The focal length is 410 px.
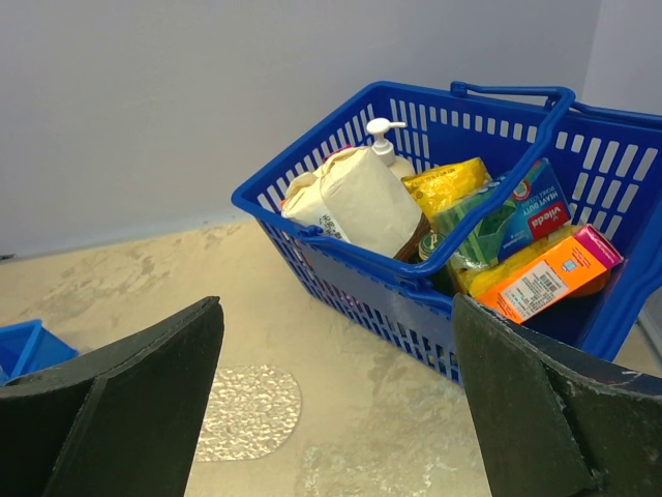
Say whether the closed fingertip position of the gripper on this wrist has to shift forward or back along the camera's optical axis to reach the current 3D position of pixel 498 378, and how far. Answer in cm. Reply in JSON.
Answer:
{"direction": "back", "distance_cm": 4.5}

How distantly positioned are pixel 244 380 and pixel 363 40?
0.49m

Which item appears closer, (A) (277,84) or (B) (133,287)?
(A) (277,84)

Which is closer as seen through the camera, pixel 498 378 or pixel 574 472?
pixel 574 472

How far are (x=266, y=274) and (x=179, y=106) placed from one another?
0.30 metres

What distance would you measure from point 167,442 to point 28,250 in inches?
38.88

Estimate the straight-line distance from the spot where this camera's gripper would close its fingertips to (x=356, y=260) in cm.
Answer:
20.7

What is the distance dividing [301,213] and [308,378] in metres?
0.22

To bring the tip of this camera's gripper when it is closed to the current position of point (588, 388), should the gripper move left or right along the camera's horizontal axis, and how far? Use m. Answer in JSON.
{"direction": "right", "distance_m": 0.043}

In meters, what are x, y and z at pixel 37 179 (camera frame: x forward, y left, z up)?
(0.737, 0.553, 0.138)

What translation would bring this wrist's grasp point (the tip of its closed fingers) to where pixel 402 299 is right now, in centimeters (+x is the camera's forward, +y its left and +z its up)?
(21.9, -5.9, -2.3)

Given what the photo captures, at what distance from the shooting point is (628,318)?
0.26m

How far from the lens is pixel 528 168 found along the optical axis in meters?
0.34

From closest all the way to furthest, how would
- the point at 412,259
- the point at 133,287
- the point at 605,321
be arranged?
the point at 605,321
the point at 412,259
the point at 133,287

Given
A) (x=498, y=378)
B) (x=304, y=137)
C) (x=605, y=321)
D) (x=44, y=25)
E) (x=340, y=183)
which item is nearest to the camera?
(x=498, y=378)

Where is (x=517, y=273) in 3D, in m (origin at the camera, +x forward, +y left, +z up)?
(0.380, -0.167, -0.018)

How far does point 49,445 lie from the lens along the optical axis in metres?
0.06

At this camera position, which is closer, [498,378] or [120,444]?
[120,444]

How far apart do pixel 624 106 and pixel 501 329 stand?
545mm

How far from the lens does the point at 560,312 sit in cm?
47.2

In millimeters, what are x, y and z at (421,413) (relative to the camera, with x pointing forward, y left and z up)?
(449, -91, -176)

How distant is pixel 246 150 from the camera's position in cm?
68.9

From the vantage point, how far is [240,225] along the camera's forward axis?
74.9 cm

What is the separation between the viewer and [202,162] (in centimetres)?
70.7

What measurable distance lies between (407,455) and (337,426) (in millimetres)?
83

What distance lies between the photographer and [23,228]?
0.83 meters

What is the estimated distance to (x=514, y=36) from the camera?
1.818ft
